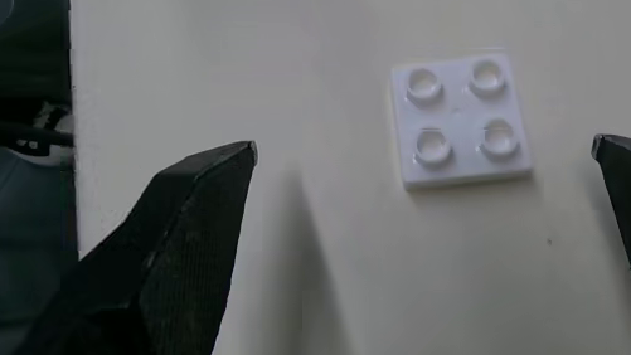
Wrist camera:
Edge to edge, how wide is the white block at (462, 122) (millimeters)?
31 millimeters
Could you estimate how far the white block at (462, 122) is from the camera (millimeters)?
124 millimeters
